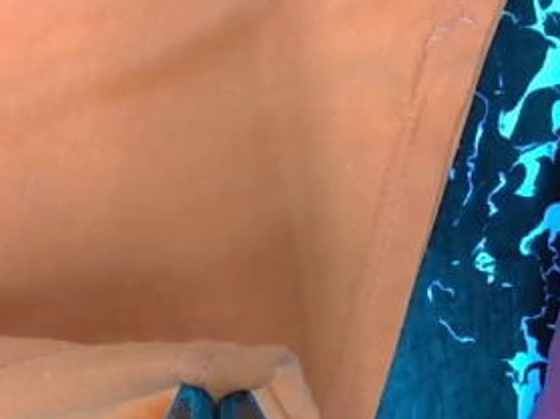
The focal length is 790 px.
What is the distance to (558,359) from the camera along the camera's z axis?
23.7 cm

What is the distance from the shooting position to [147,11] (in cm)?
23.2

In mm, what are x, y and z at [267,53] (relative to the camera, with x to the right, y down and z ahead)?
(-4, -45, 235)

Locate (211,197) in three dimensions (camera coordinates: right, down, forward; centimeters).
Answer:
(-2.1, -0.3, 23.6)

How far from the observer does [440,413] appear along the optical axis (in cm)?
25.0

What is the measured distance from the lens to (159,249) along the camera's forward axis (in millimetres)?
236

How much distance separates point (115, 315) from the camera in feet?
0.775

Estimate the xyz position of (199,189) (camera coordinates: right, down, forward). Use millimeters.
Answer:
(-24, -6, 235)

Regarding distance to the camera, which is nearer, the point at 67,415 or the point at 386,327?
the point at 67,415

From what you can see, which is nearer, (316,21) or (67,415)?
(67,415)

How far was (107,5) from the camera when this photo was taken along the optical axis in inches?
9.12

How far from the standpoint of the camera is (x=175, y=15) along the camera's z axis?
9.14 inches

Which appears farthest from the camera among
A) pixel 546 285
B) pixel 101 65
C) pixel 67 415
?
pixel 546 285

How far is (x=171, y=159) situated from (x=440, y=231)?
0.286 feet

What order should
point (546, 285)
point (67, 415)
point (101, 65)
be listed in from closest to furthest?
1. point (67, 415)
2. point (101, 65)
3. point (546, 285)

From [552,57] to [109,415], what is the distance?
175 mm

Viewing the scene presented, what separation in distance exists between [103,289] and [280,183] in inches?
2.45

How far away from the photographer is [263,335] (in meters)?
0.237

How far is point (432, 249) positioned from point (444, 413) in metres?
0.053

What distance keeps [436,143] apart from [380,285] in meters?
0.044

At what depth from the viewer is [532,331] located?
25.2cm

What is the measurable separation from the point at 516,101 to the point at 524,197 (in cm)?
3.0

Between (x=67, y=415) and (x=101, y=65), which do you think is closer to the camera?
(x=67, y=415)
